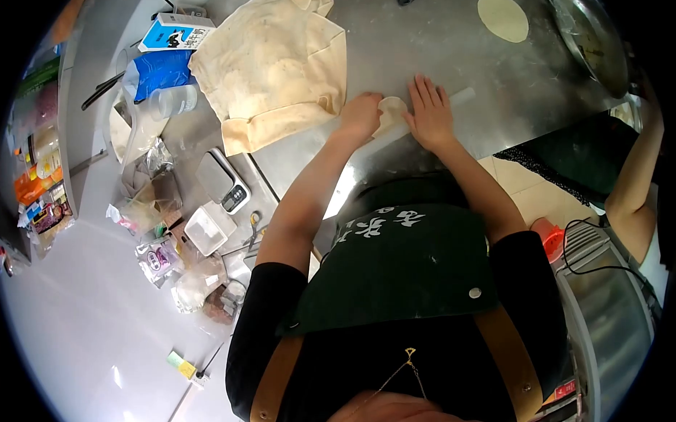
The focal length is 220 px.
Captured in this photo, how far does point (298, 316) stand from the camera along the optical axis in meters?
0.22

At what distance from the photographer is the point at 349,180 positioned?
0.55m

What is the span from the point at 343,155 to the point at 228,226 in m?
0.51

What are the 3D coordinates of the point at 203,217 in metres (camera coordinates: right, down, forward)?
(-0.525, 0.025, 0.753)

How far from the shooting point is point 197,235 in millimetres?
757

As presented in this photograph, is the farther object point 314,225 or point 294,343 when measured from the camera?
point 314,225

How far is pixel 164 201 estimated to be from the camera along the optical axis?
2.072 ft

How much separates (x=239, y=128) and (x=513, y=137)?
68.3 cm

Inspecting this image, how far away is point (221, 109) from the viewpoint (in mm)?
515

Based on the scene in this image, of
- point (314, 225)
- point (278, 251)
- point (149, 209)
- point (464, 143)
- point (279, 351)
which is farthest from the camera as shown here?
point (149, 209)

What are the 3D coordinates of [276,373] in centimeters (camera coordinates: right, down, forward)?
(-6.1, 16.2, 17.2)

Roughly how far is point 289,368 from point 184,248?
32.39 inches

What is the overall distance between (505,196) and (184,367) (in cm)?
131.0

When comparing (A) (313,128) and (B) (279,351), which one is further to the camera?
(A) (313,128)

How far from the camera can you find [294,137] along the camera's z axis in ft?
1.76

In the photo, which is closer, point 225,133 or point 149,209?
point 225,133

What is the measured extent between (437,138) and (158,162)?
91.3cm

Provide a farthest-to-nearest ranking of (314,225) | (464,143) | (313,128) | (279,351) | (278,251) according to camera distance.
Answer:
(313,128) > (464,143) > (314,225) > (278,251) > (279,351)

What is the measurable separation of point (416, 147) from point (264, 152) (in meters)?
0.39

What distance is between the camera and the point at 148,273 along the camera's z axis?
644mm

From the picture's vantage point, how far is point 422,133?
1.272 ft

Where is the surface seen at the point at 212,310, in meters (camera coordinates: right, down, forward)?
(-0.588, 0.467, 0.841)

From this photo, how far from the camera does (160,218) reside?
25.37 inches
